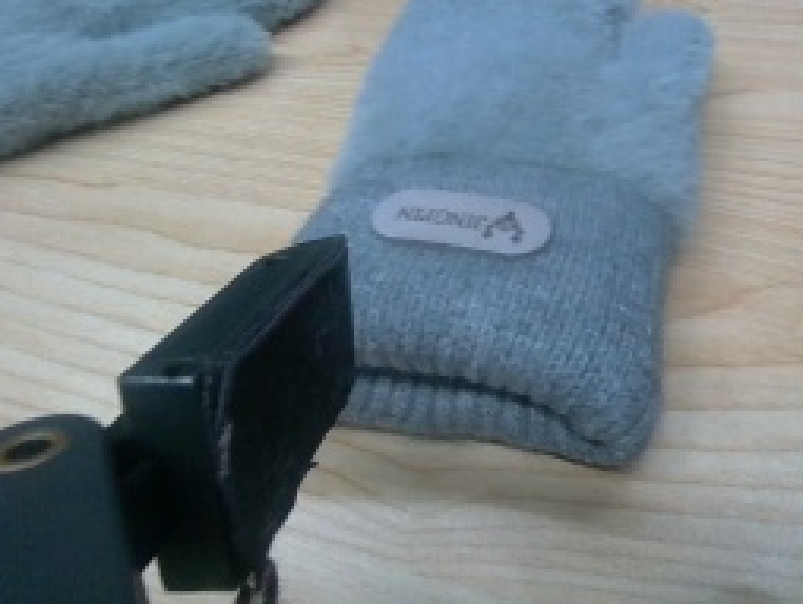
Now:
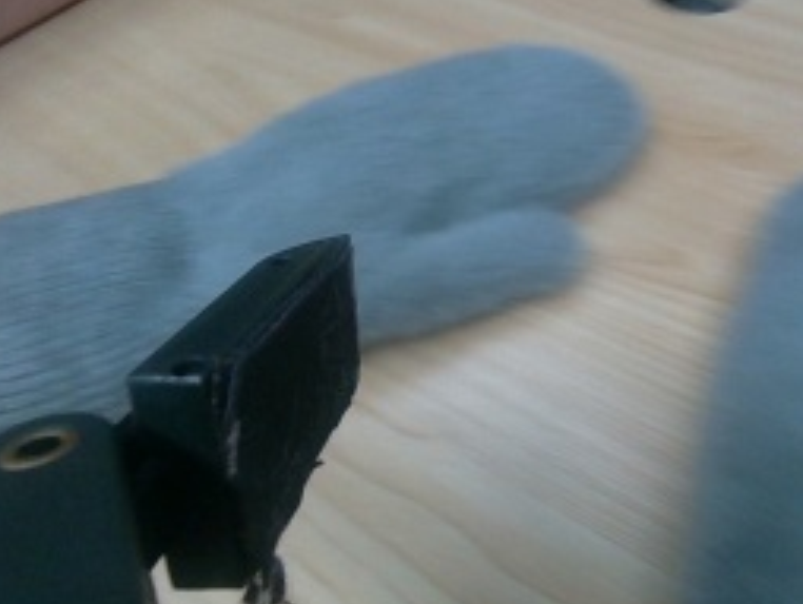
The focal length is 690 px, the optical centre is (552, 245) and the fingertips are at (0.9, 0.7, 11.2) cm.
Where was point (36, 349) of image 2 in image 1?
out of view
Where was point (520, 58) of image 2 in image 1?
out of view
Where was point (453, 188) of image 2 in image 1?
[134, 7]
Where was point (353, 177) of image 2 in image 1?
out of view
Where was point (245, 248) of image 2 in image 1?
out of view
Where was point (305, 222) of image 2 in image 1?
out of view
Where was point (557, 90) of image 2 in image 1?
out of view
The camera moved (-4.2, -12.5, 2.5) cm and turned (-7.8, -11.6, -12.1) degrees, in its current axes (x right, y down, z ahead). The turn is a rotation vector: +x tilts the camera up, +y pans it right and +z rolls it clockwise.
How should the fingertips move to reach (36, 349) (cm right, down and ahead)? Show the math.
Same point in image 1: out of view, so can't triangulate
Depth ≈ 18.9 cm
Right of the camera ≈ -14.3 cm
Down from the camera ≈ 2.9 cm
Offset = (right, down, depth) − fingertips = (-14.3, 2.9, 18.9) − (0.9, 0.7, 11.2) = (-15.2, 2.2, 7.7) cm
Between the fingers? no
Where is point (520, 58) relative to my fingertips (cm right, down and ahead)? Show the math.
Same point in image 1: out of view, so can't triangulate
Depth ≈ 26.3 cm
Right of the camera = (x − centre x) × depth / focal length = (520 − 552) × 26.3 / 690 = -1.2 cm
Down from the camera = (y − centre y) × depth / focal length = (58 − 245) × 26.3 / 690 = -7.1 cm
Offset = (right, down, depth) − fingertips = (-1.2, -7.1, 26.3) − (0.9, 0.7, 11.2) = (-2.1, -7.8, 15.1) cm
Between the fingers? no
